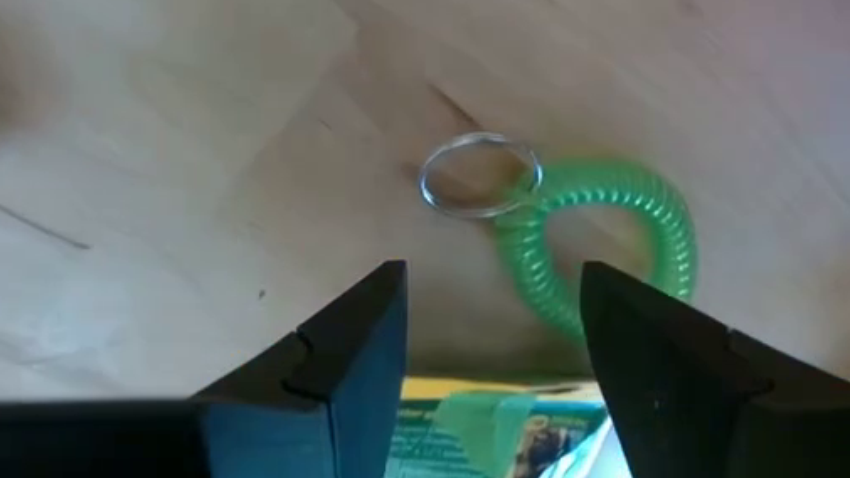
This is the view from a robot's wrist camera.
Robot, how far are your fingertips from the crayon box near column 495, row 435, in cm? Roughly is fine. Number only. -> 5
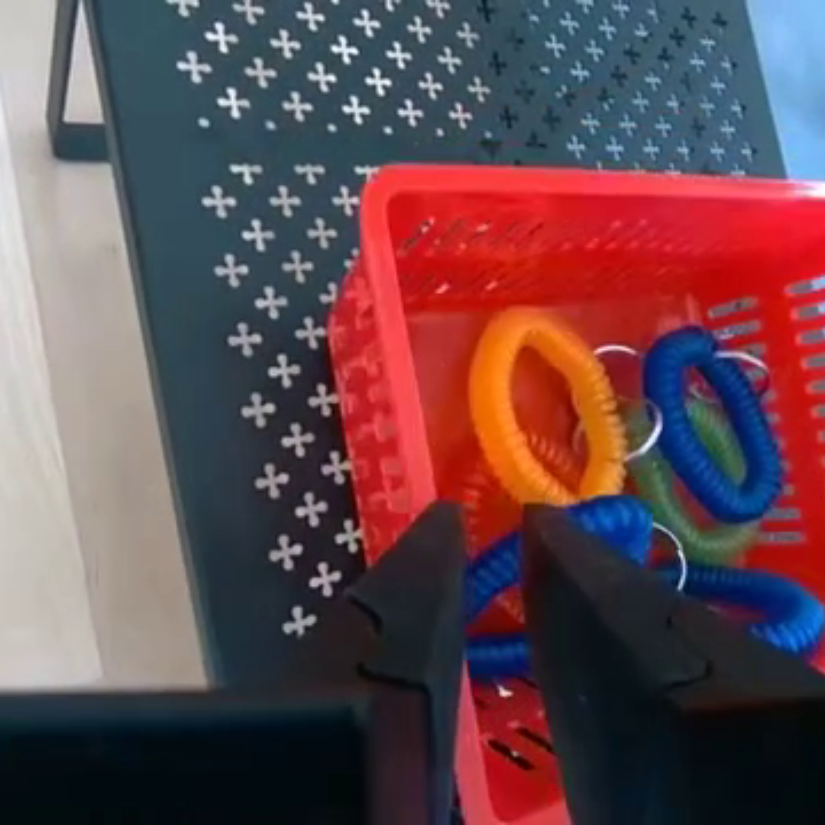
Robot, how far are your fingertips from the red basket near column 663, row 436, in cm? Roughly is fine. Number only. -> 11
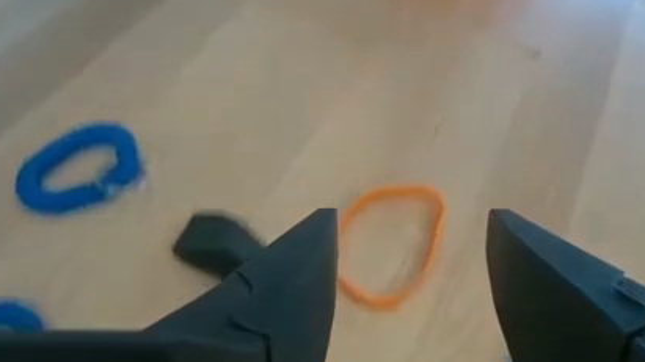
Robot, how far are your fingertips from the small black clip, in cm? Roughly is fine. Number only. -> 14
